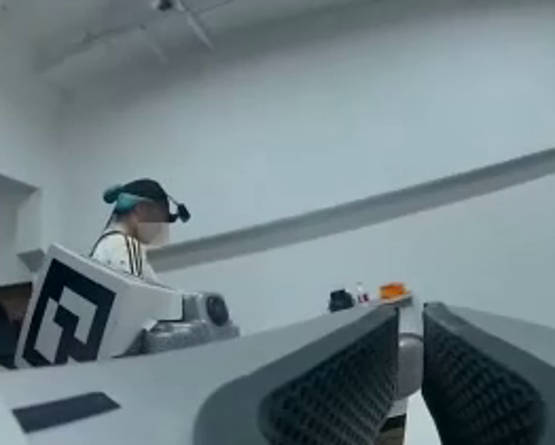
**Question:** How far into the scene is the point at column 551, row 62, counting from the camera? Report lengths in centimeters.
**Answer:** 162.5 centimeters

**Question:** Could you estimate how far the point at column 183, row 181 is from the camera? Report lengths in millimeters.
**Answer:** 2479 millimeters

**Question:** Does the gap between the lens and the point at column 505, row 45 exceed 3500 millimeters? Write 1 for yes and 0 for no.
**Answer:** 0

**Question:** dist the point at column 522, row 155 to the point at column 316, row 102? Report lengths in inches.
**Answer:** 60.4 inches

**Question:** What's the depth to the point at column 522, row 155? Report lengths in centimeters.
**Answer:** 168.4 centimeters

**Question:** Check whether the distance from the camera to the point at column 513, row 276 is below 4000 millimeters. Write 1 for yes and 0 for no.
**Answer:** 1

